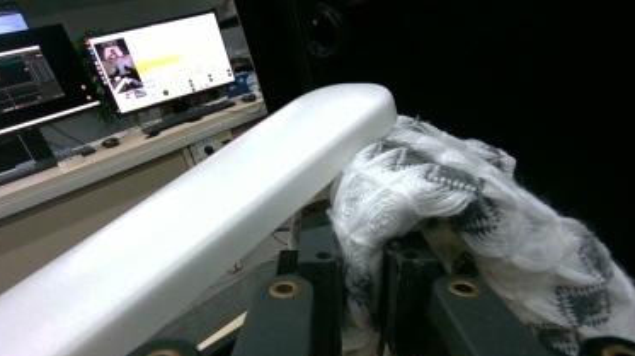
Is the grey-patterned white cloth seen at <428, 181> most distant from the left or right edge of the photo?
left
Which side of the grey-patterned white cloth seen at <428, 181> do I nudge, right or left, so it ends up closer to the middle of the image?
right
